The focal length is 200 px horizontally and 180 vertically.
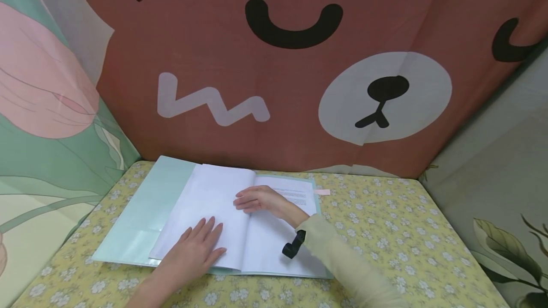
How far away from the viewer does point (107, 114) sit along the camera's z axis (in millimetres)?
559

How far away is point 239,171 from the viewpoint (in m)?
0.65

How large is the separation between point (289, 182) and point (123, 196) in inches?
19.56

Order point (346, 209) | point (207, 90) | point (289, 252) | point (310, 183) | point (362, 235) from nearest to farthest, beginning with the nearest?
point (289, 252) < point (207, 90) < point (362, 235) < point (346, 209) < point (310, 183)

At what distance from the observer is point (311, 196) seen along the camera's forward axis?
622 millimetres

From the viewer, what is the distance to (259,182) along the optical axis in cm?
63.4

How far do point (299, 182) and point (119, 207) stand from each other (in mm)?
528

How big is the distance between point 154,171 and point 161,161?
0.136 ft

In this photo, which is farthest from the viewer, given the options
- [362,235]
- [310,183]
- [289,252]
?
[310,183]

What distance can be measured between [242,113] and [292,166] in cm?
27.0

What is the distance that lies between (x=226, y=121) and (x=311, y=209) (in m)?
0.36

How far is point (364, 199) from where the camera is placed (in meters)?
0.64

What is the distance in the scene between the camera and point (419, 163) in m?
0.69

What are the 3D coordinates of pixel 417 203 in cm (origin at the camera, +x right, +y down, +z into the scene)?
(45.1, 17.3, 63.8)

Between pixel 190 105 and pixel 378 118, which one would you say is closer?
pixel 190 105

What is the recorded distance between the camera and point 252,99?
1.653ft

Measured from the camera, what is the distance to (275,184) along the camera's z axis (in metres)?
0.63

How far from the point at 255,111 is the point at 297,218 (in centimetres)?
30.5

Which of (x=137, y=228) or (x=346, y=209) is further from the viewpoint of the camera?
(x=346, y=209)

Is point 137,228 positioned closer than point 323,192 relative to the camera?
Yes

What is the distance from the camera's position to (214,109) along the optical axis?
0.52 metres

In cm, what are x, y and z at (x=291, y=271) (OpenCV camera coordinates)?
(3.8, 29.0, 44.8)

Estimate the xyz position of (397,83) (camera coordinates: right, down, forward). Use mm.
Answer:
(304, -191, 500)
